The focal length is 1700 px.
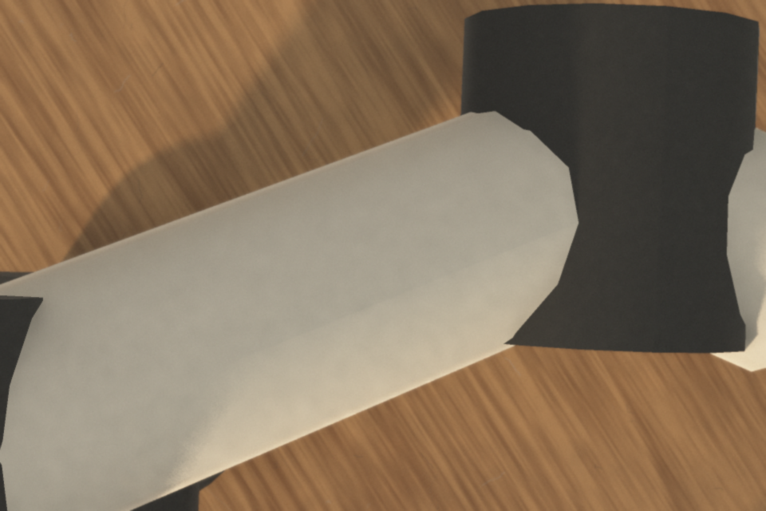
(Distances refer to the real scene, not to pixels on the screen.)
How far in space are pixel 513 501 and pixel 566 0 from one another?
0.815 feet

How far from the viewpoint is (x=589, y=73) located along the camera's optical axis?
0.508 meters

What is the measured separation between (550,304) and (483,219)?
0.117 feet

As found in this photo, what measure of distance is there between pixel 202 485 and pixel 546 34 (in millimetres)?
369

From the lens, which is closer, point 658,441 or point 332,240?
point 332,240

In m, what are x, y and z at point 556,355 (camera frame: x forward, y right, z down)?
(0.841, 0.086, 0.049)

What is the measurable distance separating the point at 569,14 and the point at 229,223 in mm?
120

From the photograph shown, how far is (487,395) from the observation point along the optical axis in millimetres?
842

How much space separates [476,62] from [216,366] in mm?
138

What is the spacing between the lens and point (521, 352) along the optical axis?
0.841m

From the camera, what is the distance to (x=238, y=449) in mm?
484

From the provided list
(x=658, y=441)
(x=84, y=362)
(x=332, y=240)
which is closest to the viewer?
(x=84, y=362)

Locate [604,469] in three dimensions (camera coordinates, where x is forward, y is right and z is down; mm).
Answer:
(842, 109, 106)

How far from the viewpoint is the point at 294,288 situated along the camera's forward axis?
0.477 m

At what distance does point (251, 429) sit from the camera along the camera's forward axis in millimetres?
481

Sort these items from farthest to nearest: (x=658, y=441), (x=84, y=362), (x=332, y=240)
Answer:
(x=658, y=441) → (x=332, y=240) → (x=84, y=362)

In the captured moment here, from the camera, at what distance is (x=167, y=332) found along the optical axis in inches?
18.26

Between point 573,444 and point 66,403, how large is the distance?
43.2cm

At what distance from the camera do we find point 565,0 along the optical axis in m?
0.840

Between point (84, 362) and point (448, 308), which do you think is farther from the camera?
point (448, 308)

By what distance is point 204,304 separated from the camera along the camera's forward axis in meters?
0.469

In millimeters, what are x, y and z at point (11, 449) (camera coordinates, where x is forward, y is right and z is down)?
(446, -97, 51)
